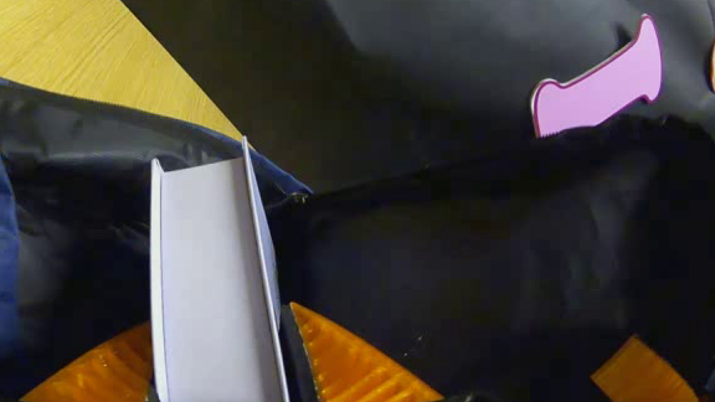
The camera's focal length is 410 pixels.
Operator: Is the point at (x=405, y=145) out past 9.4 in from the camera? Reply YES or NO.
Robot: YES
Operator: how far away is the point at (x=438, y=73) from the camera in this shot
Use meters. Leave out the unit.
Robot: 0.423
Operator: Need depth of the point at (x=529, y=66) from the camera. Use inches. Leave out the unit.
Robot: 17.0
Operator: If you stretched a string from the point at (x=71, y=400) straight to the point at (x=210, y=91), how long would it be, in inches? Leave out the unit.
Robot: 16.2
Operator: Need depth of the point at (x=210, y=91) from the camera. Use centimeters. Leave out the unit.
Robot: 41.2
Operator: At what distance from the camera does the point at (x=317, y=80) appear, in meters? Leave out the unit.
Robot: 0.412
